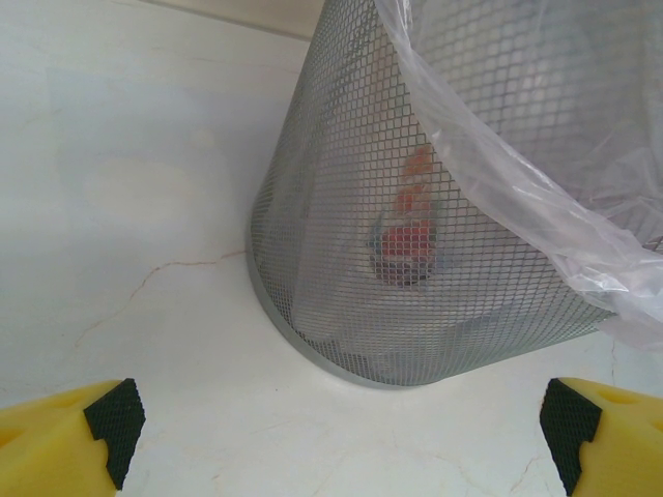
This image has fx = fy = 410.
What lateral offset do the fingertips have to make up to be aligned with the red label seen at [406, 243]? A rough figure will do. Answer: right 29 mm
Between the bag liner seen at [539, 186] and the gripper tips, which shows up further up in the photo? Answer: the bag liner seen at [539, 186]
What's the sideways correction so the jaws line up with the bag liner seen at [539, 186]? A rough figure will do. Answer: right 53 mm
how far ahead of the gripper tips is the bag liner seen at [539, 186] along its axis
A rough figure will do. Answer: roughly 36 mm
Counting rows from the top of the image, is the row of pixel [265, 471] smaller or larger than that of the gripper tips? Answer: larger
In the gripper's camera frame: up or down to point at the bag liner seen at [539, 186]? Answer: up
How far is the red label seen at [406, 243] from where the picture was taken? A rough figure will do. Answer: roughly 169 mm
